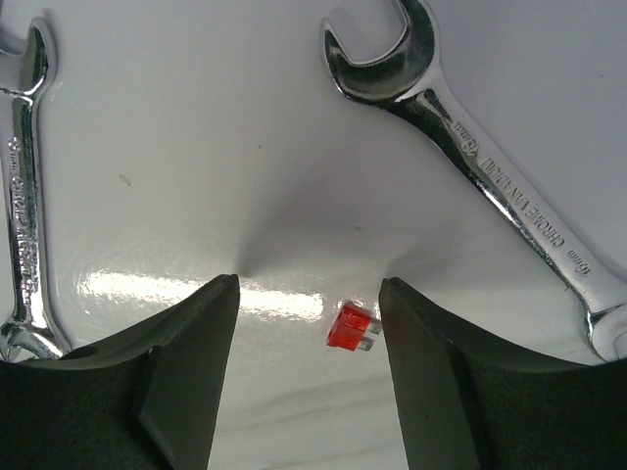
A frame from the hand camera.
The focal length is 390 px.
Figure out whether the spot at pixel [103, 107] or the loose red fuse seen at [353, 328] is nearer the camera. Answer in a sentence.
Comparing how far the loose red fuse seen at [353, 328] and the spot at pixel [103, 107] are from the camera, the nearer is the spot at pixel [103, 107].
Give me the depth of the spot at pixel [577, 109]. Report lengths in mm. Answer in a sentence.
Seen from the camera, the spot at pixel [577, 109] lies at a depth of 120 millimetres.
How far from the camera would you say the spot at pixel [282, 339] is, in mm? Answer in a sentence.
The range from the camera to the spot at pixel [282, 339] is 168 millimetres.
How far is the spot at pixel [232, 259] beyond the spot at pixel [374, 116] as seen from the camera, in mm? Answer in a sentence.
The front-to-back separation from the spot at pixel [374, 116] back to the spot at pixel [232, 259] is 27 millimetres.
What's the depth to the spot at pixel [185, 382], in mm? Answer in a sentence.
The range from the camera to the spot at pixel [185, 382] is 88 millimetres.
